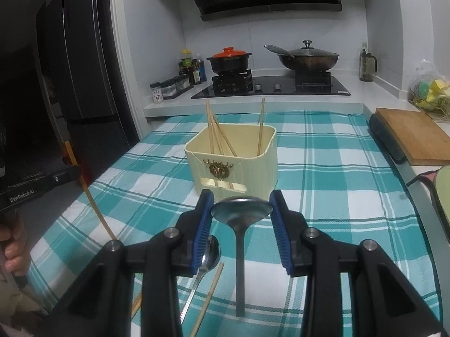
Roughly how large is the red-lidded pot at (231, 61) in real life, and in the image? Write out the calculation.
True span ≈ 19.9 cm
Edges: (210, 62), (248, 58)
Span in the image = sqrt((248 - 210)^2 + (62 - 58)^2) = 38 px
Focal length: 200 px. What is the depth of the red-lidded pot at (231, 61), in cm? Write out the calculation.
Distance from the camera = focal length * true span / span in the image = 200 * 19.9 / 38 = 104.7 cm
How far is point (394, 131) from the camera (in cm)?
40.1
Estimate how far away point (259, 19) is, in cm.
109.7
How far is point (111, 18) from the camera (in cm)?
66.0
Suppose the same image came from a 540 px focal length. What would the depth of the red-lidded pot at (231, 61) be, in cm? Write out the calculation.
Distance from the camera = focal length * true span / span in the image = 540 * 19.9 / 38 = 282.8 cm
